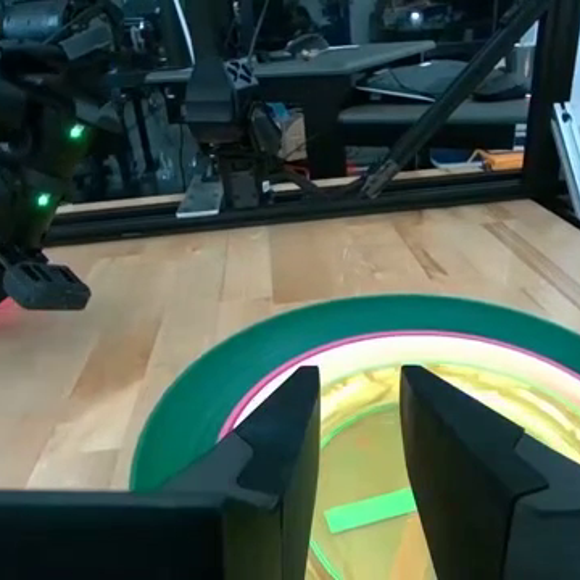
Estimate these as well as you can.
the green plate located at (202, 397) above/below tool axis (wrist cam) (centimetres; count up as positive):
-9.3
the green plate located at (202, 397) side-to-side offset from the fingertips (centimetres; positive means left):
+6.8
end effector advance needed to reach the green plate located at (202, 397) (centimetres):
14.9
